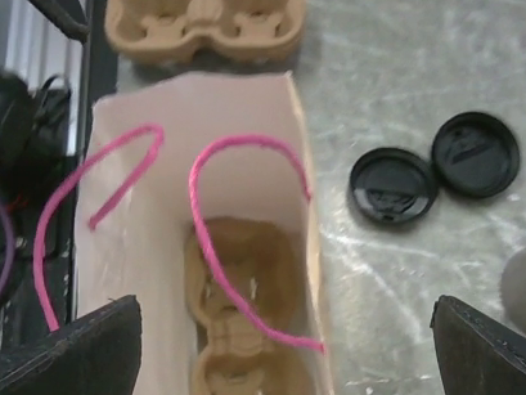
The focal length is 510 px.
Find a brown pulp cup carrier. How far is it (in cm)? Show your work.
Position in the image: (165, 16)
Opposite edges: (105, 18), (305, 14)
Apparent size = √((305 - 105)² + (18 - 14)²) = 200 px
True size ≈ 21.6 cm
Depth = focal length · true size / apparent size = 510 · 21.6 / 200 = 55.1 cm
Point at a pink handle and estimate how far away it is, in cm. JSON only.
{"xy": [40, 264], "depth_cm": 49.7}
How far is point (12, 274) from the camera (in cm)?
51.4
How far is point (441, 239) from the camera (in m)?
0.530
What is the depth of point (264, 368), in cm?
46.5
